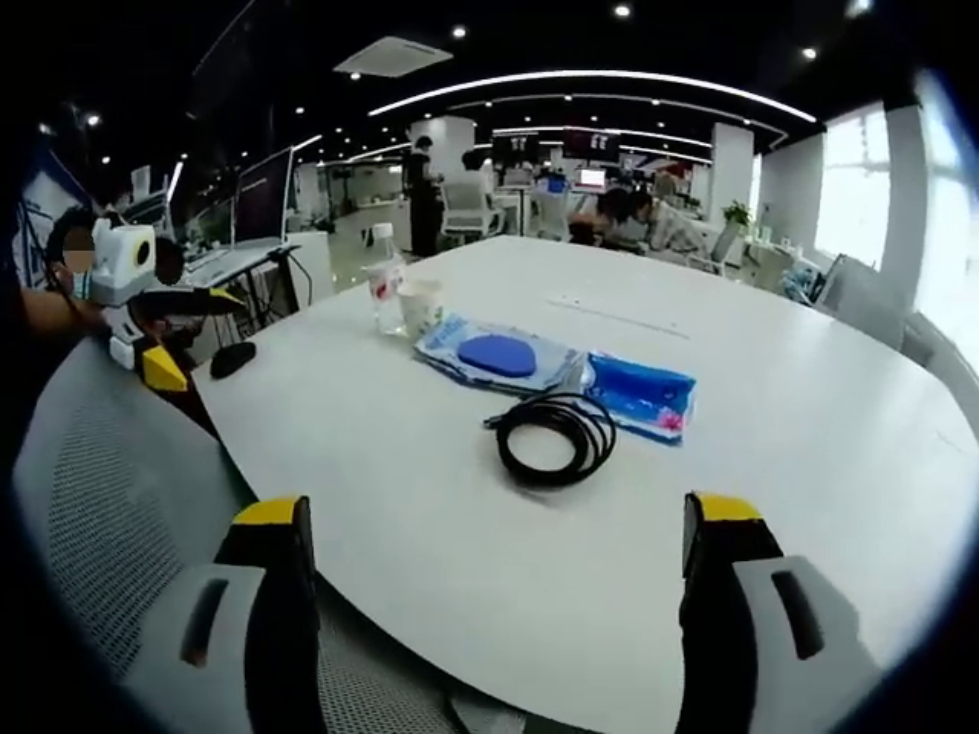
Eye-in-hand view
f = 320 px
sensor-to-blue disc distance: 42.7 centimetres.
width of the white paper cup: 5.9 centimetres.
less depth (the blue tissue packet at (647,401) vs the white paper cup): The blue tissue packet.
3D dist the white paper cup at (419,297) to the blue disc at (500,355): 14.2 centimetres.
